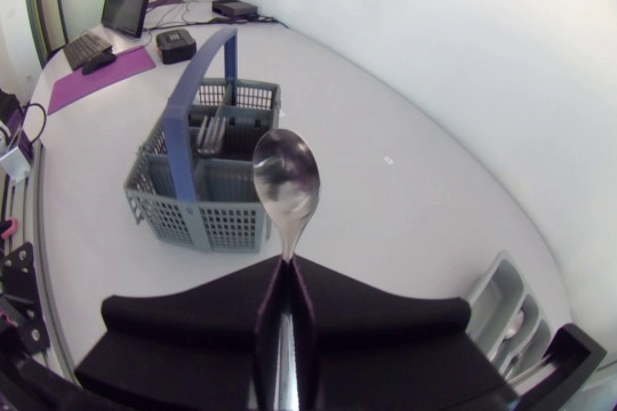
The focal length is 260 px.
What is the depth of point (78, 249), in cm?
28.2
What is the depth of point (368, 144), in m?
0.495
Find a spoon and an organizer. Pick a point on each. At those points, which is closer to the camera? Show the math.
Spoon: pixel (286, 178), depth: about 9.7 cm
Organizer: pixel (190, 186), depth: about 21.1 cm
Depths: 9.7 < 21.1
Closer to the camera: spoon
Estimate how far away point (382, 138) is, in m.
0.513
